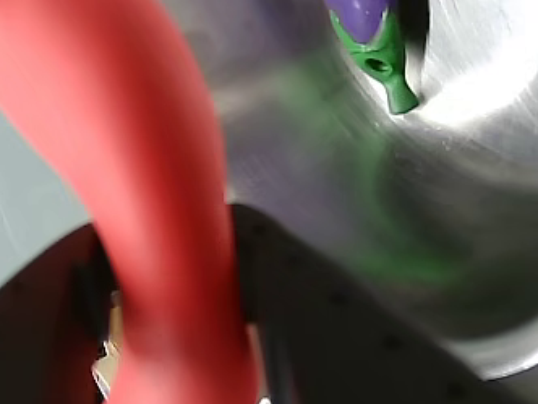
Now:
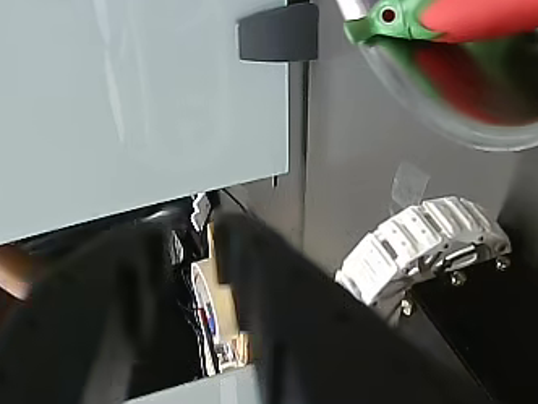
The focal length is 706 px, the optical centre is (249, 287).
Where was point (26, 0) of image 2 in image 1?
out of view
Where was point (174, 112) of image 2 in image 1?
[26, 245]
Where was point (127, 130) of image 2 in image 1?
out of view
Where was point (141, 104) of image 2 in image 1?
out of view
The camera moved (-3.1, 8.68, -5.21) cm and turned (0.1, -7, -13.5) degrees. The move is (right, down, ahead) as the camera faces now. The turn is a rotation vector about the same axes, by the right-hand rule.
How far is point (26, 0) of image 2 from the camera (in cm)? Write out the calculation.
In image 1: out of view, so can't triangulate
Depth by eye ≈ 47.7 cm
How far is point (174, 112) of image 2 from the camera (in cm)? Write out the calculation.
In image 1: (26, 245)
Lens distortion: too large to triangulate
Depth by eye ≈ 58.5 cm
